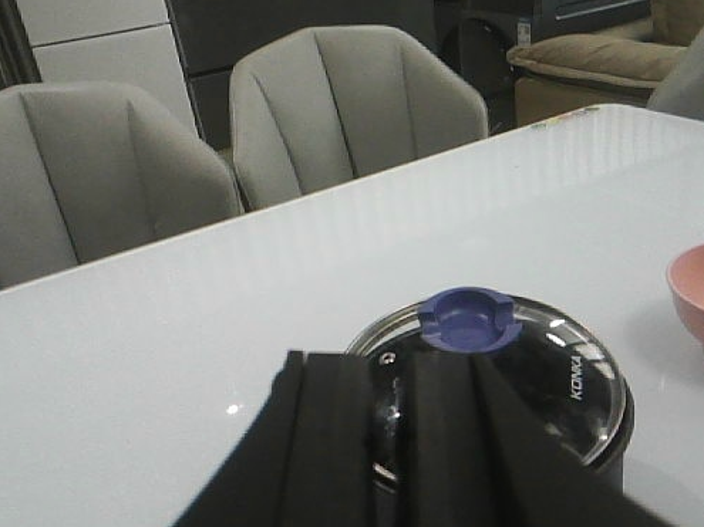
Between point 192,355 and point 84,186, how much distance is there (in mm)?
595

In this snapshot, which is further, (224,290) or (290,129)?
(290,129)

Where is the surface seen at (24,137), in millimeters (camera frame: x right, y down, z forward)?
(-509, -198, 1116)

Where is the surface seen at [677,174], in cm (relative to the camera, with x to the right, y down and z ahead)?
(41.2, -11.3, 86.5)

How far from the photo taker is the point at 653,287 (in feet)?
2.11

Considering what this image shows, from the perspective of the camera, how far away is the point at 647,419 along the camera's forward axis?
19.42 inches

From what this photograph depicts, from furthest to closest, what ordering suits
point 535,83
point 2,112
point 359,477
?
point 535,83 → point 2,112 → point 359,477

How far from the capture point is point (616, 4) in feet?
6.83

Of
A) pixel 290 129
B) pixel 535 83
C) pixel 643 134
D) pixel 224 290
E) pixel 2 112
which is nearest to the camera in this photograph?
pixel 224 290

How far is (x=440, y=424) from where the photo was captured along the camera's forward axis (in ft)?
0.33

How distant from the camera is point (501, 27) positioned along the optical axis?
2.16 meters

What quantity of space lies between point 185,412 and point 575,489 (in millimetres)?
544

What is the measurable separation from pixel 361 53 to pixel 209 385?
0.85 meters

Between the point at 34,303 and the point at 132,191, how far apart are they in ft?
1.23

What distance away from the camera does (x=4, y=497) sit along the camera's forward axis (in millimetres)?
534

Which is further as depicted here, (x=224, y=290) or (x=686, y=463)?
(x=224, y=290)

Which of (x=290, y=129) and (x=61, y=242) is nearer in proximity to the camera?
(x=61, y=242)

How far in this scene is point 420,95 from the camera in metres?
1.29

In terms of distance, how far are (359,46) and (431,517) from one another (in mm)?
1287

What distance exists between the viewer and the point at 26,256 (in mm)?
1113

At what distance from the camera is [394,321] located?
0.48m

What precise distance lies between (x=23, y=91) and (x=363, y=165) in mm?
584

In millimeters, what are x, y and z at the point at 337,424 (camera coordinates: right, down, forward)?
(-2, 22, 98)
